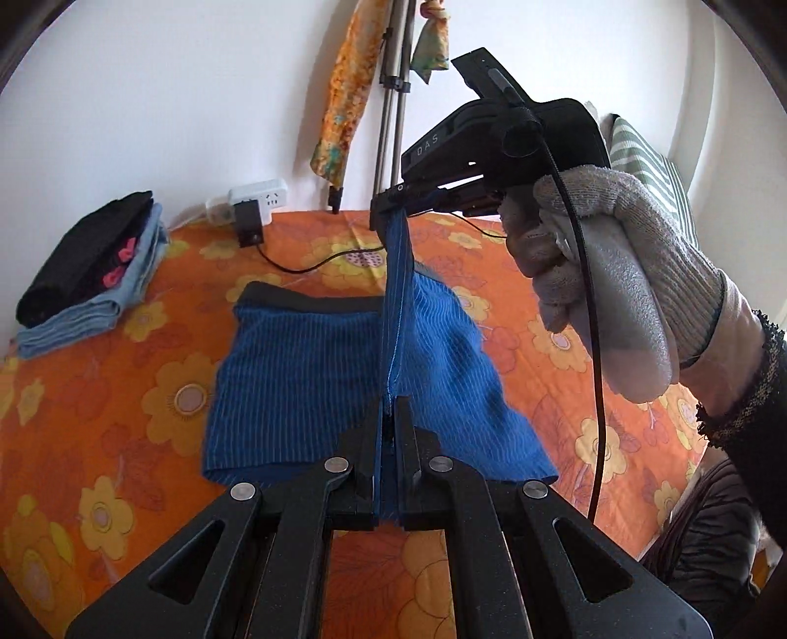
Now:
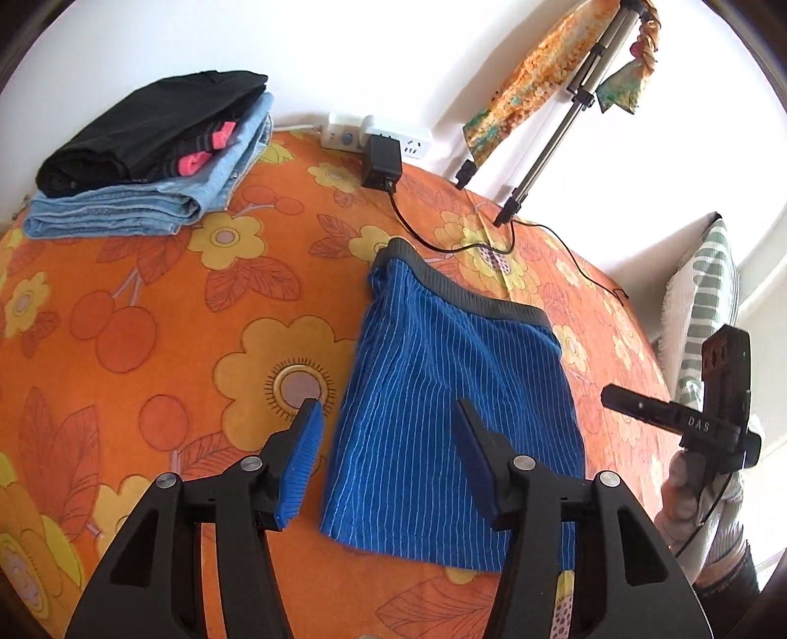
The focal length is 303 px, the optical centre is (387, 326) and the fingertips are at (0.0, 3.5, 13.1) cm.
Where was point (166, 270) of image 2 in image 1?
[111, 351]
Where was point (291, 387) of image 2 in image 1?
[185, 398]
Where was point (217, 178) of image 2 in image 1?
[126, 283]
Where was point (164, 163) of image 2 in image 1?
[95, 283]
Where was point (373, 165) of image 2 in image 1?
[239, 229]
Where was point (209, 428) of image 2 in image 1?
[139, 435]
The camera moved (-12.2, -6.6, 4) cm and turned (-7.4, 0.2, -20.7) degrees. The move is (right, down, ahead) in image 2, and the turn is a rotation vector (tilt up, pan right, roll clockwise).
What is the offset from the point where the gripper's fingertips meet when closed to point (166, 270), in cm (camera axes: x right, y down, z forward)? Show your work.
In image 1: (111, 351)
Lens distortion: too large to triangulate
Depth by eye: about 17.6 cm
Right of the camera: about -16.3 cm
Down from the camera: about -4.1 cm
From the fingertips = (right, down, depth) - fingertips = (-16.3, -4.1, 17.6) - (0.0, 3.5, 13.1) = (-16.3, -7.6, 4.5) cm
Between the fingers? no
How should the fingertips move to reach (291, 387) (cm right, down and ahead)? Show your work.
In image 1: (185, 398)
Lens distortion: too large to triangulate
Depth by eye: about 17.1 cm
Right of the camera: about -5.7 cm
Down from the camera: about 3.6 cm
From the fingertips = (right, down, depth) - fingertips = (-5.7, 3.6, 17.1) - (0.0, 3.5, 13.1) = (-5.7, 0.1, 4.0) cm
Between the fingers? no
